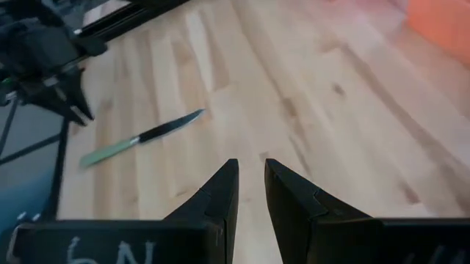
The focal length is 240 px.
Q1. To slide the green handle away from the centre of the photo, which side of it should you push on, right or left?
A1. right

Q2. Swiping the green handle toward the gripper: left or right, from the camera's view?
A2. right

